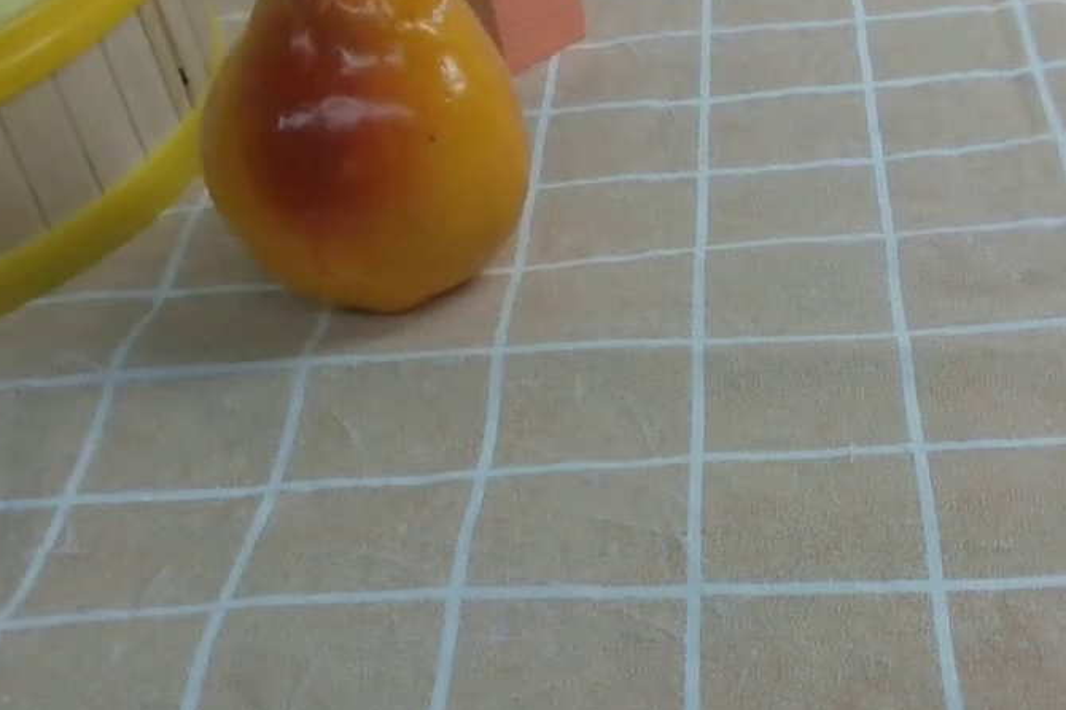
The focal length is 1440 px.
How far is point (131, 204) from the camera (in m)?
0.401
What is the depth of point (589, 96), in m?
0.433
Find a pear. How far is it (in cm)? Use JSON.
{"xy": [366, 150], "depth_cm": 32.2}
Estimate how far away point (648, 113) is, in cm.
42.2
